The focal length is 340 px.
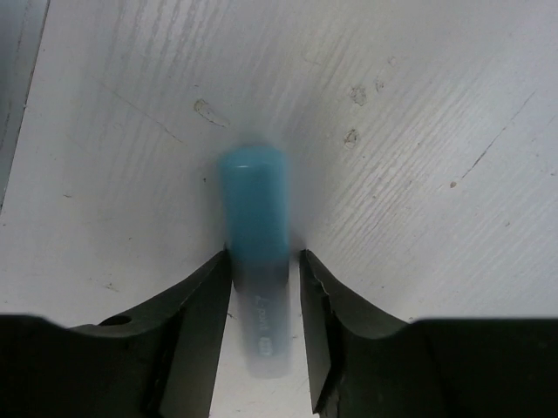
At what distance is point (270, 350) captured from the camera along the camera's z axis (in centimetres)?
16.9

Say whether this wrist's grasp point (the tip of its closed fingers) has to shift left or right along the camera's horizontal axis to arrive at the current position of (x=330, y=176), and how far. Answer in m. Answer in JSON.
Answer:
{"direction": "right", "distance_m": 0.026}

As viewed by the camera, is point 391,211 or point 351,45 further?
point 391,211

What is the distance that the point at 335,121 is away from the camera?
12.2 centimetres

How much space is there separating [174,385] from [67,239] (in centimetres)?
9.7

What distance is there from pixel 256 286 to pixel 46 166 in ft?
0.304

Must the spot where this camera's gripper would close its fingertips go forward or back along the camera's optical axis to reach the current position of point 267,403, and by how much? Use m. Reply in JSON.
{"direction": "forward", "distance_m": 0.051}

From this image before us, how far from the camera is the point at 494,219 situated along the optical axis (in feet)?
0.475

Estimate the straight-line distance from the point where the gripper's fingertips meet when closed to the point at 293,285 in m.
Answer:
0.022

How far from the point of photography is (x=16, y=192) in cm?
12.9

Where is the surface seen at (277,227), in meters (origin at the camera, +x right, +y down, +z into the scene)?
(-0.001, 0.005, 0.134)

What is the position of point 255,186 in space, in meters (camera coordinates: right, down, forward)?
(-0.009, -0.010, 0.124)

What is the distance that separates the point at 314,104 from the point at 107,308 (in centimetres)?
13.1

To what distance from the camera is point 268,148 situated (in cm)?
12.5

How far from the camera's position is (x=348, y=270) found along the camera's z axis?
154mm

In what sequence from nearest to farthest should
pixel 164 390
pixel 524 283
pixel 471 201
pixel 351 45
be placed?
pixel 164 390 → pixel 351 45 → pixel 471 201 → pixel 524 283

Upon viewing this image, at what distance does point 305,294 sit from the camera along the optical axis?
12.6cm

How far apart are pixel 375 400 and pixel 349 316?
0.025 m

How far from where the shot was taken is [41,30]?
0.344 feet

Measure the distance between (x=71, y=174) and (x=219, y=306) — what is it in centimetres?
7.4

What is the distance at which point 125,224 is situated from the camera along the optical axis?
0.454 ft

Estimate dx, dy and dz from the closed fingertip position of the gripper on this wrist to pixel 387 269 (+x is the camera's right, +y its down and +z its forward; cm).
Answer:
(5.6, 0.9, 0.6)

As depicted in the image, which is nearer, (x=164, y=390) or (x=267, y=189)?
(x=164, y=390)

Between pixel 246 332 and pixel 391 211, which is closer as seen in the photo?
pixel 391 211

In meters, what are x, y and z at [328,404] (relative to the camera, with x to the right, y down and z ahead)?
(0.012, 0.045, 0.080)

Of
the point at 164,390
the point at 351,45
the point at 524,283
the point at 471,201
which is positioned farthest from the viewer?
the point at 524,283

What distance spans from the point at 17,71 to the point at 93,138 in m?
0.029
